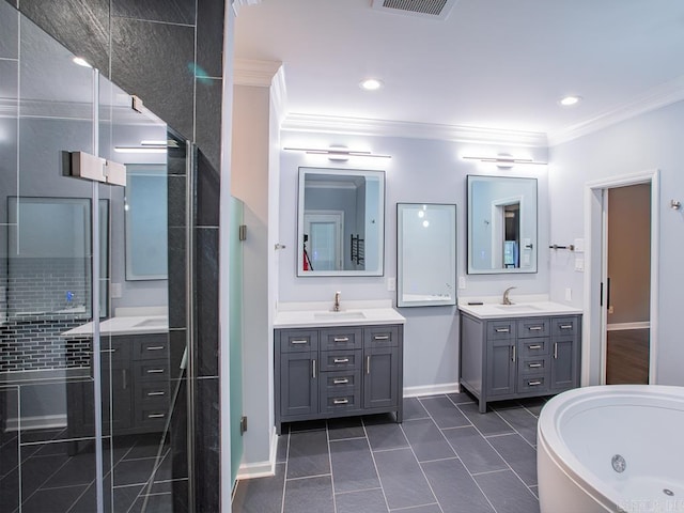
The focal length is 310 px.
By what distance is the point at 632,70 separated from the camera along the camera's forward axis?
2.11 metres

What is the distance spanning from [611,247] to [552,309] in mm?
3105

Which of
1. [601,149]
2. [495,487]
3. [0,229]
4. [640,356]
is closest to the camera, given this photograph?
[0,229]

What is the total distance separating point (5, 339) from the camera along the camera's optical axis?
0.61 m

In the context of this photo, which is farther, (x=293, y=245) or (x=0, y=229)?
(x=293, y=245)

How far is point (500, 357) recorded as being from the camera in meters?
2.82

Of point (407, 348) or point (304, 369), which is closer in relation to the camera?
point (304, 369)

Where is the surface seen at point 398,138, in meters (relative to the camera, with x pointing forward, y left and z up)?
(3.11, -0.56, 1.18)

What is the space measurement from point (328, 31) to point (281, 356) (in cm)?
219

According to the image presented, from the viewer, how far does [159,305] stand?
3.51 feet

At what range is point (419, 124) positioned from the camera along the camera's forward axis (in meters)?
3.08

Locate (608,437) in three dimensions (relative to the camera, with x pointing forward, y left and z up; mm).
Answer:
(1953, -1672, -1136)

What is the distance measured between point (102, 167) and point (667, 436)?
311 centimetres

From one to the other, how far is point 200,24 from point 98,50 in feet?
1.33

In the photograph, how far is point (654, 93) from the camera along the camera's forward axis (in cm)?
239

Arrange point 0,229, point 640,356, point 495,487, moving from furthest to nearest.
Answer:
point 640,356
point 495,487
point 0,229

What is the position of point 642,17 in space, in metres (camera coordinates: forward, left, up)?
(1.59, -1.54, 1.22)

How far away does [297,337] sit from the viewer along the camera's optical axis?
8.10 feet

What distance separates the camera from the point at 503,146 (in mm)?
3332

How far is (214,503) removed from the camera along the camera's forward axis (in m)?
1.25

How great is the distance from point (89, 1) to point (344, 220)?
221cm

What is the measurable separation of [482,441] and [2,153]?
9.73 ft
